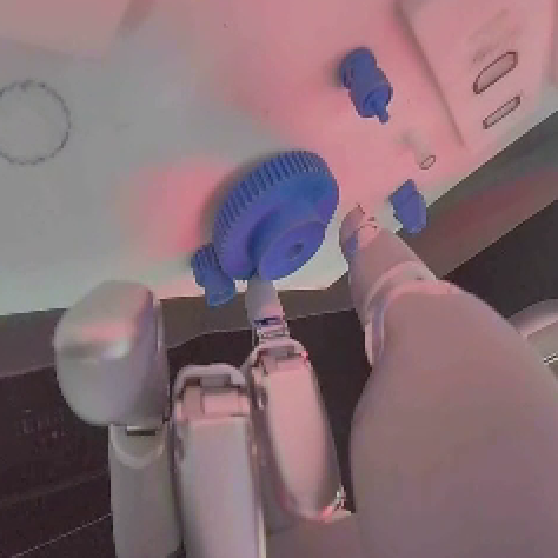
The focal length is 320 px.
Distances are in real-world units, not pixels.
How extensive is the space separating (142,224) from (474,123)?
16.3cm

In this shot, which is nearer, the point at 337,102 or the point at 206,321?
the point at 337,102

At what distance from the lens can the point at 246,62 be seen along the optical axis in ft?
0.290

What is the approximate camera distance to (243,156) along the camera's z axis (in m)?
0.121

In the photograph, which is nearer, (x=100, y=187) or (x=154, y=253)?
(x=100, y=187)

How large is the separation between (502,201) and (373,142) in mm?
276

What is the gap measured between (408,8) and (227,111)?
0.207 feet

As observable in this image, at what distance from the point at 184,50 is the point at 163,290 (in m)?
0.119

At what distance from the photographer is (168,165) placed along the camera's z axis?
0.109 meters

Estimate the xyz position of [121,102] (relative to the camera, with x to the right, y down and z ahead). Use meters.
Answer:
(-0.045, -0.040, 0.081)

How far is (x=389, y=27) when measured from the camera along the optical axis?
0.091m

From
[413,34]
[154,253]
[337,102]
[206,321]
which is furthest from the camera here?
[206,321]

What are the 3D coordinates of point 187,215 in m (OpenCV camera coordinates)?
(-0.040, -0.022, 0.136)

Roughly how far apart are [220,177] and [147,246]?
1.67 inches

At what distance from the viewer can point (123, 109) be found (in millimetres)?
84

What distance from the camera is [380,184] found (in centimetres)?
18.0

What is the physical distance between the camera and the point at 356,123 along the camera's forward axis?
0.422ft

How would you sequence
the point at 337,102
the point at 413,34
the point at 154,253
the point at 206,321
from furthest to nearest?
the point at 206,321
the point at 154,253
the point at 337,102
the point at 413,34

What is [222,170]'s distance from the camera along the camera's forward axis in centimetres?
12.3

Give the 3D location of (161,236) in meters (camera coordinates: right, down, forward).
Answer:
(-0.052, -0.016, 0.139)

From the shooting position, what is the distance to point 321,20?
0.084 m

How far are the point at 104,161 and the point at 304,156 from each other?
0.075 metres

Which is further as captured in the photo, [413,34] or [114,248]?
[114,248]
